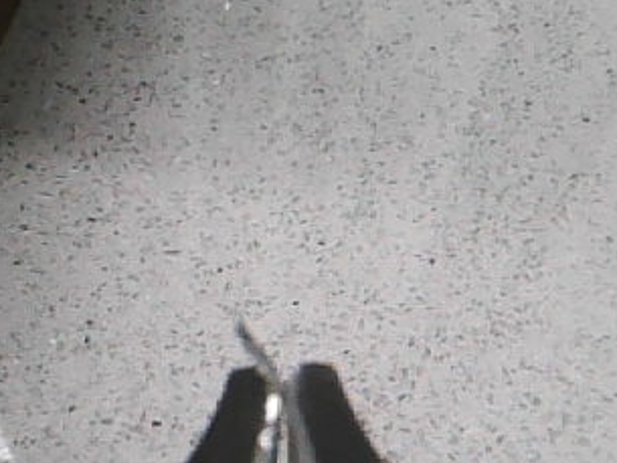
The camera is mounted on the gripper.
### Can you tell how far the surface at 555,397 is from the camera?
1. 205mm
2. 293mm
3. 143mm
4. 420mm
2

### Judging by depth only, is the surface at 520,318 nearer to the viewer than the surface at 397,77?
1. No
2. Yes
2

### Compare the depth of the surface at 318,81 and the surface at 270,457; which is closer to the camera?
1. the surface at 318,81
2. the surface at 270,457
2

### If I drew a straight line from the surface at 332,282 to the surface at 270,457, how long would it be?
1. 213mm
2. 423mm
1

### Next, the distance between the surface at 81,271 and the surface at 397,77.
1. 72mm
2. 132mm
2

